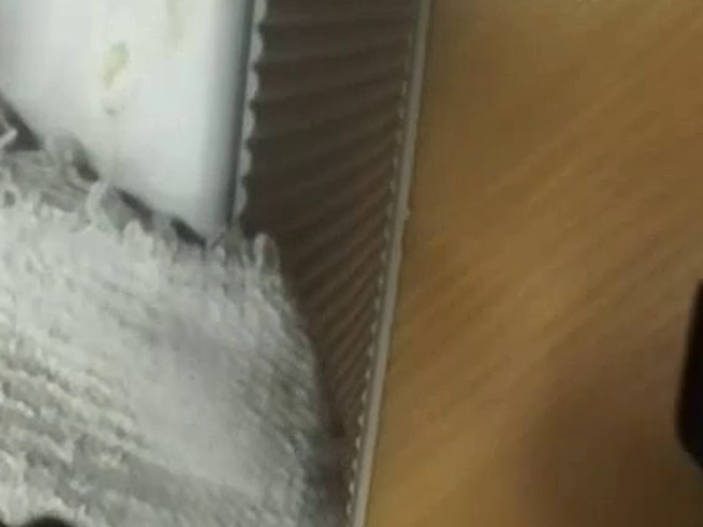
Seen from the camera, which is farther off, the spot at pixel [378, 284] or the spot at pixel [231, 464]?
The spot at pixel [378, 284].
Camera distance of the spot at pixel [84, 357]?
Around 21.0cm.
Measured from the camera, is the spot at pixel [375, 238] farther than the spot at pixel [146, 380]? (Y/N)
Y.
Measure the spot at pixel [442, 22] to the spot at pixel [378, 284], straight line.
Around 7.1cm.
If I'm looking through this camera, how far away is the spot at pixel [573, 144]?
Around 35.9cm.
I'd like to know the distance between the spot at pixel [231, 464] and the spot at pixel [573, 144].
Around 17.4cm.
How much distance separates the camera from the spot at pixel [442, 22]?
Around 35.9cm.
